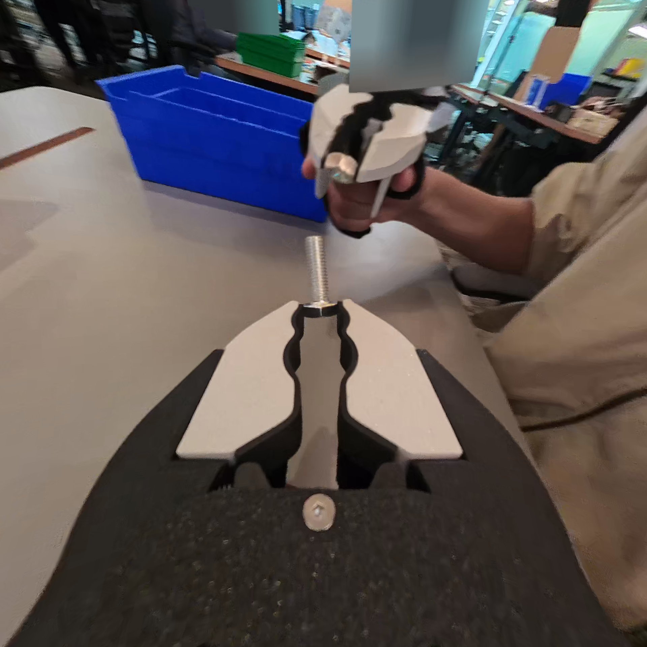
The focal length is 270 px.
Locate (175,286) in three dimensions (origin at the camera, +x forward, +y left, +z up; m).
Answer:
(0.261, 0.143, 0.035)

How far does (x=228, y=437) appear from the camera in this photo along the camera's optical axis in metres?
0.066

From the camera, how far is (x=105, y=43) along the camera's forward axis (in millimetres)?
2513

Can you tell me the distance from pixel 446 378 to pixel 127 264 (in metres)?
0.305

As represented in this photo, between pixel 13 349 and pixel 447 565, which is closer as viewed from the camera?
pixel 447 565

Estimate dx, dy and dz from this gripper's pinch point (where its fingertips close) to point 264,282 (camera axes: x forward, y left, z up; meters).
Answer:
(0.150, 0.062, 0.035)

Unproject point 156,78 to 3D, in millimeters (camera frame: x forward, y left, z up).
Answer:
(380, 233, 344)

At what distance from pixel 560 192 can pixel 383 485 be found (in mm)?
447

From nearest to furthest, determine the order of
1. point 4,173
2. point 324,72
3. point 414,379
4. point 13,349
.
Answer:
point 414,379, point 13,349, point 4,173, point 324,72

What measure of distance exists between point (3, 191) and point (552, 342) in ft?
1.997

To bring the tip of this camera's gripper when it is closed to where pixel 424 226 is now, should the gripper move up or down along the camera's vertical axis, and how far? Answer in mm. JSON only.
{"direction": "up", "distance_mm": 111}

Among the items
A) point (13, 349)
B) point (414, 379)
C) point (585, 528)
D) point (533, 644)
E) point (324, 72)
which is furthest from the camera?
point (324, 72)

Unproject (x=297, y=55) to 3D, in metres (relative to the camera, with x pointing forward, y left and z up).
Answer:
(1.314, 0.128, 1.299)

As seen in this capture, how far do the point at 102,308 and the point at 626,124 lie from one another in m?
0.923

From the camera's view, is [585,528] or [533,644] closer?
[533,644]

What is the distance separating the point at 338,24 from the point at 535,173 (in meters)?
1.774

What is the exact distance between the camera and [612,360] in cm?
24.4

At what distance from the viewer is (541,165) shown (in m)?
2.006

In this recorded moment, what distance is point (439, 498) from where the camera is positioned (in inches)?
2.01

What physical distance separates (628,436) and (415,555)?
0.981 feet

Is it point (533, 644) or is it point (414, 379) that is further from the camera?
point (414, 379)

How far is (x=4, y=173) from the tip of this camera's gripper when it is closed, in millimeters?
447

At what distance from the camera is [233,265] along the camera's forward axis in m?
0.301

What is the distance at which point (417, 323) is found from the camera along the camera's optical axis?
304 mm

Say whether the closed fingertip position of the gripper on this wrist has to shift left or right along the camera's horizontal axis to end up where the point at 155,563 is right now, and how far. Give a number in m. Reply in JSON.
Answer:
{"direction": "left", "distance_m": 0.025}

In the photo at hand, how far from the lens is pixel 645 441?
0.212 metres

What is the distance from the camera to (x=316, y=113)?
0.157 meters
